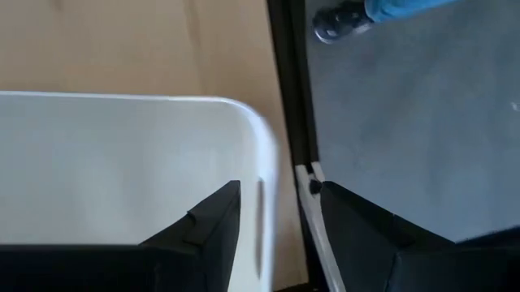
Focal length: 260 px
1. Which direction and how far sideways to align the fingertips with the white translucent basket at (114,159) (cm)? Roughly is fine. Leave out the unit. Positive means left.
+11
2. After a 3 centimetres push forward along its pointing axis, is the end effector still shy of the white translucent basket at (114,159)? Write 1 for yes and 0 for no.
1
